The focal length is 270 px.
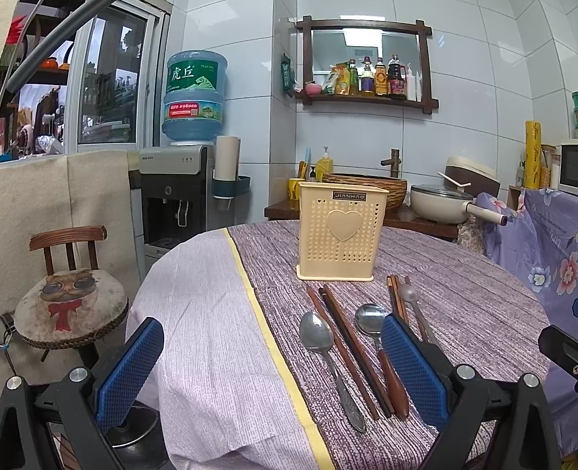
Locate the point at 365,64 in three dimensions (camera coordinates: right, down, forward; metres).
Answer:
(0.417, -0.894, 1.174)

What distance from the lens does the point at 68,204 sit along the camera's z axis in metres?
0.674

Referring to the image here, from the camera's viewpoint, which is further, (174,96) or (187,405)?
(174,96)

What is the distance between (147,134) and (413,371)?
1277 millimetres

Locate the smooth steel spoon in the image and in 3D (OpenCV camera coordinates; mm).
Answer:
[321,349], at (36, 122, 268)

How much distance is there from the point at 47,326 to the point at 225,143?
2.630 ft

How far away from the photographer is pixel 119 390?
0.062 m

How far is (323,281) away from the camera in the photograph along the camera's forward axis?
0.438m

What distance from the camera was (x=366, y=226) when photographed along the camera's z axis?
41.7 centimetres

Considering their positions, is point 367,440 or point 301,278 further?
point 301,278

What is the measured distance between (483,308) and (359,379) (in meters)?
0.275

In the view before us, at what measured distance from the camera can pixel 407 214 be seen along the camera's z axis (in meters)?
1.073

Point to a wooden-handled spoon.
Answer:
[381,340]

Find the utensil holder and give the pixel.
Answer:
(342,233)

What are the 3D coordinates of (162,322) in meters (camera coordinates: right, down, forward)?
(-0.153, 0.107, 0.291)

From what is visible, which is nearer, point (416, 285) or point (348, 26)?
point (416, 285)

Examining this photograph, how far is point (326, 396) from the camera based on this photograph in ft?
0.668

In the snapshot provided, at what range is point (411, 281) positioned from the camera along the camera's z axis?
1.470 ft

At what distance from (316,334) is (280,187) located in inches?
41.93

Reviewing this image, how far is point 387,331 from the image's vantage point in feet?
0.340
